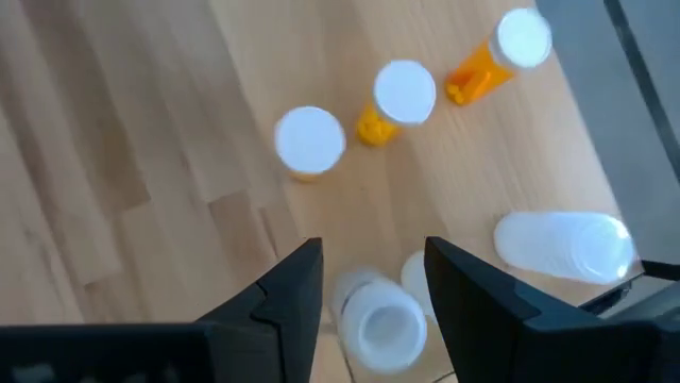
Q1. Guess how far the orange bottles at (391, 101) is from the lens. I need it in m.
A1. About 0.14 m from the camera.

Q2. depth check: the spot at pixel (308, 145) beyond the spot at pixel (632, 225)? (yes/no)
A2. no

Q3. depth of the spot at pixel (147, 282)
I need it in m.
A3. I'd estimate 0.31 m.

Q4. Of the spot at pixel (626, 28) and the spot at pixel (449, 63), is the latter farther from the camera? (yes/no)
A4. no

